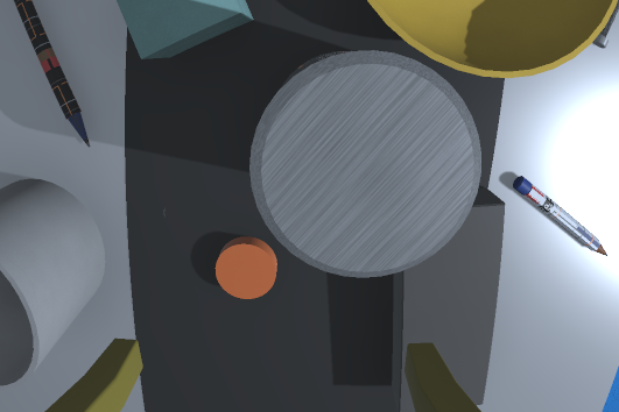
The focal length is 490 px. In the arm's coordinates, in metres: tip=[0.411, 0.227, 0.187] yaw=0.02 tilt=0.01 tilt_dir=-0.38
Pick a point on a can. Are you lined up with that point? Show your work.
Can: at (365, 163)
Going straight down, the gripper lands at: (289, 189)
Gap right in the image ≈ 0.027 m
Gap up in the image ≈ 0.039 m
Image right, in the arm's axes = (cos(yaw), sin(yaw)) = (cos(0.02), sin(0.02)) = (1.000, 0.020)
Image up, in the arm's axes = (-sin(yaw), cos(yaw)) = (-0.020, 1.000)
Move = gap right · image right + gap up · image up = 0.027 · (1.000, 0.020) + 0.039 · (-0.020, 1.000) = (0.026, 0.040) m
New position = tip + move = (0.411, 0.227) + (0.026, 0.040) = (0.437, 0.267) m
Length of the move = √(0.026² + 0.040²) = 0.048 m
Lined up (within 0.02 m)? 0.048 ≥ 0.02, so no
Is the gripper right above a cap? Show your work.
Cap: at (246, 268)
Going straight down, the gripper lands at: (289, 189)
Gap right in the image ≈ -0.025 m
Gap up in the image ≈ -0.042 m
Image right, in the arm's axes = (cos(yaw), sin(yaw)) = (cos(0.02), sin(0.02)) = (1.000, 0.020)
Image up, in the arm's axes = (-sin(yaw), cos(yaw)) = (-0.020, 1.000)
Move = gap right · image right + gap up · image up = -0.025 · (1.000, 0.020) + (-0.042) · (-0.020, 1.000) = (-0.024, -0.043) m
New position = tip + move = (0.411, 0.227) + (-0.024, -0.043) = (0.387, 0.184) m
Length of the move = √((-0.024)² + (-0.043)²) = 0.049 m
Lined up (within 0.02 m)? 0.049 ≥ 0.02, so no
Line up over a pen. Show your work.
Pen: at (42, 44)
Going straight down, the gripper lands at: (289, 189)
Gap right in the image ≈ -0.133 m
Gap up in the image ≈ 0.086 m
Image right, in the arm's axes = (cos(yaw), sin(yaw)) = (cos(0.02), sin(0.02)) = (1.000, 0.020)
Image up, in the arm's axes = (-sin(yaw), cos(yaw)) = (-0.020, 1.000)
Move = gap right · image right + gap up · image up = -0.133 · (1.000, 0.020) + 0.086 · (-0.020, 1.000) = (-0.135, 0.083) m
New position = tip + move = (0.411, 0.227) + (-0.135, 0.083) = (0.276, 0.310) m
Length of the move = √((-0.135)² + 0.083²) = 0.158 m
Lined up before the move (within 0.02 m)? 0.158 ≥ 0.02, so no
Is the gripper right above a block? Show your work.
Block: at (452, 303)
Going straight down, the gripper lands at: (289, 189)
Gap right in the image ≈ 0.087 m
Gap up in the image ≈ -0.055 m
Image right, in the arm's axes = (cos(yaw), sin(yaw)) = (cos(0.02), sin(0.02)) = (1.000, 0.020)
Image up, in the arm's axes = (-sin(yaw), cos(yaw)) = (-0.020, 1.000)
Move = gap right · image right + gap up · image up = 0.087 · (1.000, 0.020) + (-0.055) · (-0.020, 1.000) = (0.088, -0.053) m
New position = tip + move = (0.411, 0.227) + (0.088, -0.053) = (0.499, 0.174) m
Length of the move = √(0.088² + (-0.053)²) = 0.103 m
Lined up (within 0.02 m)? 0.103 ≥ 0.02, so no
